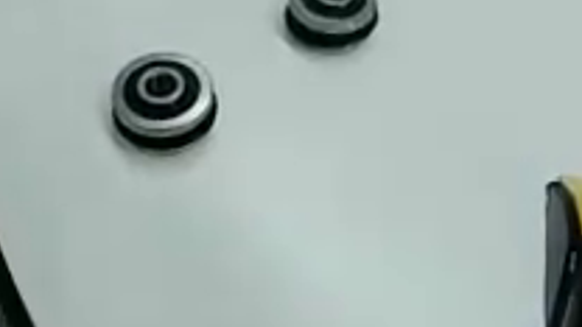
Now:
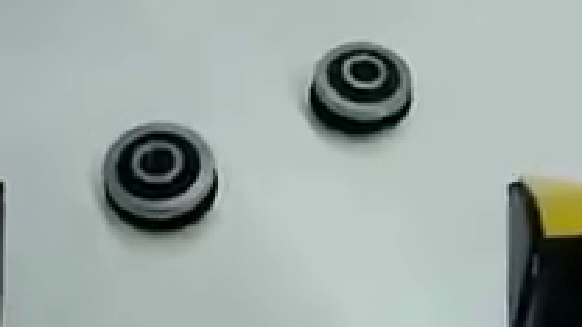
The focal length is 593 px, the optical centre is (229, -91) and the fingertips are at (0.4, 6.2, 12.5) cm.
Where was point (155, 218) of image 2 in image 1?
[163, 136]
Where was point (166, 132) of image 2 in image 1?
[165, 60]
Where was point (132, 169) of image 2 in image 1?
[139, 93]
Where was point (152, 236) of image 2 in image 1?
[161, 154]
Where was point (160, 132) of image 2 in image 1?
[160, 60]
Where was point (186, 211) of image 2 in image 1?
[190, 128]
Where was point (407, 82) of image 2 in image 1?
out of view
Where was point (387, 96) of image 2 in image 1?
[356, 12]
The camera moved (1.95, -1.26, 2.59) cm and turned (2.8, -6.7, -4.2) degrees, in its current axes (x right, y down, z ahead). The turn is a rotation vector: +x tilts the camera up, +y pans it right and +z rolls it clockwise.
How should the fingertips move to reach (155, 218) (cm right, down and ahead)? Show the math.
Match in image 1: (163, 136)
Lens distortion: too large to triangulate
Estimated depth ≈ 18.7 cm
Right of the camera ≈ -2.6 cm
Down from the camera ≈ 10.9 cm
From the fingertips = (right, down, depth) − fingertips = (-2.6, 10.9, 18.7) − (0.4, 6.2, 12.5) = (-3.0, 4.7, 6.2) cm
Between the fingers? no
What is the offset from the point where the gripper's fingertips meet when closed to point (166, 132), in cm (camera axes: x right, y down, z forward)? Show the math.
Match in image 1: (165, 60)
Lens distortion: noticeable, but triangulation still works here
With the camera's turn undone = (165, 60) rotated by (-2.8, 6.7, 4.2) degrees = (222, 88)
Disparity in x = 222 − 166 = 56 px
Pixels from centre = 222 − 229 = -7 px
Depth = (focal length × move right − pixels from centre × move ahead) ÷ disparity = (593 × 1.95 − (-7) × 2.59) ÷ 56 = (1156.35 − (-18.13)) ÷ 56 = 1174.48 ÷ 56 = 21.0 cm
Right of the camera ≈ -2.4 cm
Down from the camera ≈ 8.4 cm
From the fingertips = (right, down, depth) − fingertips = (-2.4, 8.4, 21.0) − (0.4, 6.2, 12.5) = (-2.8, 2.2, 8.5) cm
Between the fingers? no
